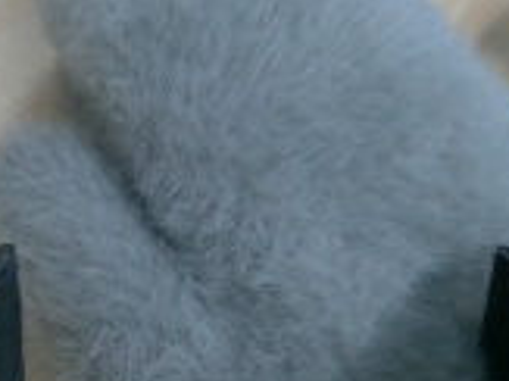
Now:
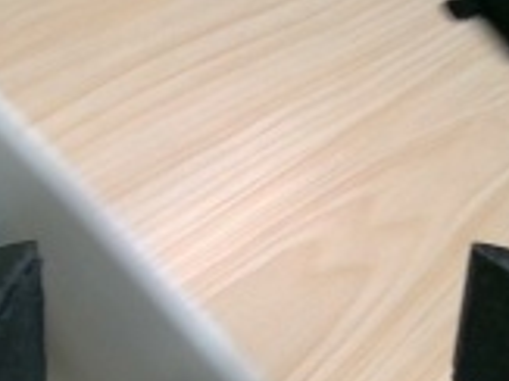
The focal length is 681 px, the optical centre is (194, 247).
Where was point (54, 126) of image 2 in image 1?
out of view
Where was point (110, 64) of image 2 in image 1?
out of view
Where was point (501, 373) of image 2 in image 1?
on the gripper
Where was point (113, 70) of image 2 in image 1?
out of view
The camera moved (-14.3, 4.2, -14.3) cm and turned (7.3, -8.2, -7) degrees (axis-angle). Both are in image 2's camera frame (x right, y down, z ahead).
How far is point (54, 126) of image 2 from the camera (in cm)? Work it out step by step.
Match in image 1: out of view, so can't triangulate
Estimated depth ≈ 27.7 cm
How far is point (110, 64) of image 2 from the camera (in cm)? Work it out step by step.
Match in image 1: out of view, so can't triangulate
Estimated depth ≈ 30.1 cm
